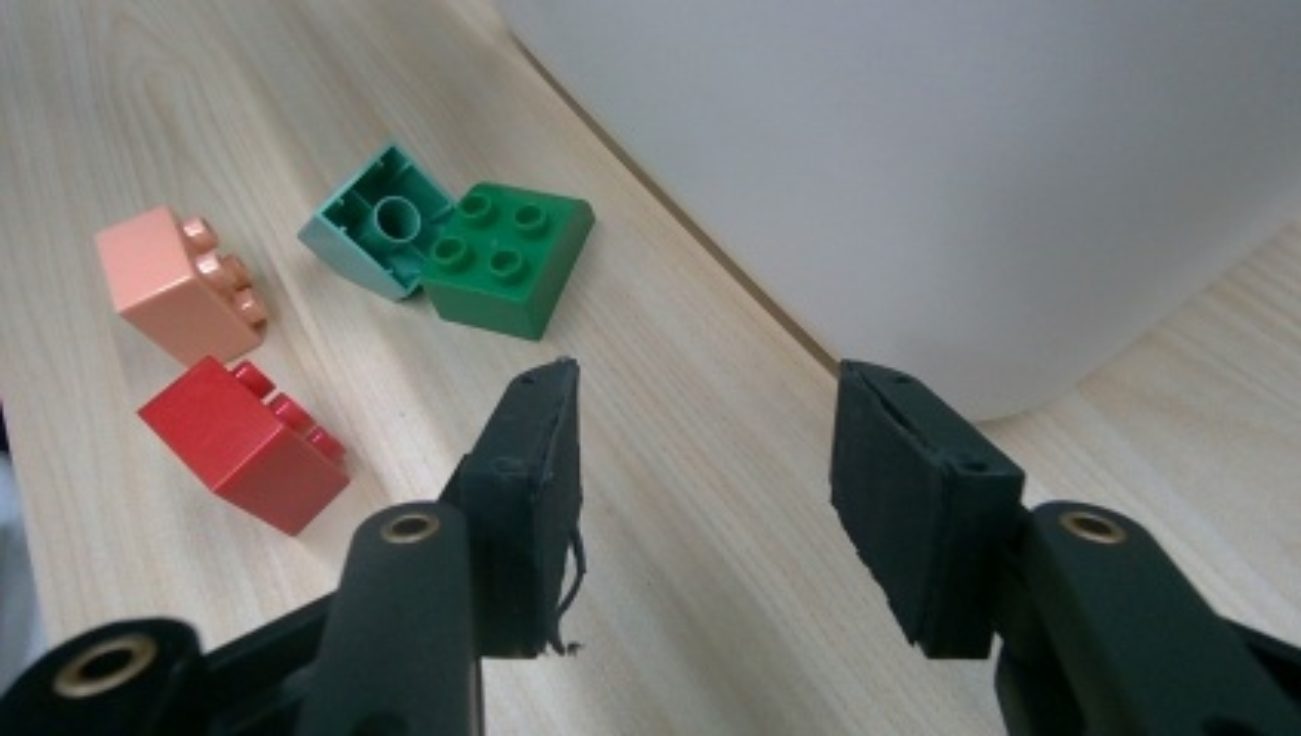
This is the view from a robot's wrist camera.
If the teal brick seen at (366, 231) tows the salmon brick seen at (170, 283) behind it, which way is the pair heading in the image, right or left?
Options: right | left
right
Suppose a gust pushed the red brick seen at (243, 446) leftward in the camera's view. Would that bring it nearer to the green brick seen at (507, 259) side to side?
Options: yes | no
no
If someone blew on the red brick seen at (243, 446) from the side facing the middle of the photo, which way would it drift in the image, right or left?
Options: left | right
left
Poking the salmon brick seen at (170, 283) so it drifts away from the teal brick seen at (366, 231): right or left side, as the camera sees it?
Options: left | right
right
